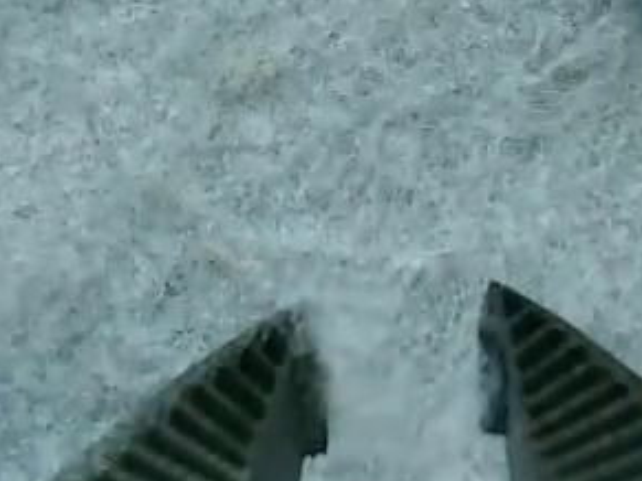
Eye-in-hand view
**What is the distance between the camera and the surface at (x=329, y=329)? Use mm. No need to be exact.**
166 millimetres

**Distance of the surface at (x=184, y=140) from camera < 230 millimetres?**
yes

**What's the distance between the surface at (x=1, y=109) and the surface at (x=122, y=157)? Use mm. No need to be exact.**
27 millimetres

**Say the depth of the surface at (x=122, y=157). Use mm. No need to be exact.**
182 millimetres

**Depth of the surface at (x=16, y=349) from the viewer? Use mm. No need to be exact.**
174 millimetres

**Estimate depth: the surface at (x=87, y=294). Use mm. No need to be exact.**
175 millimetres

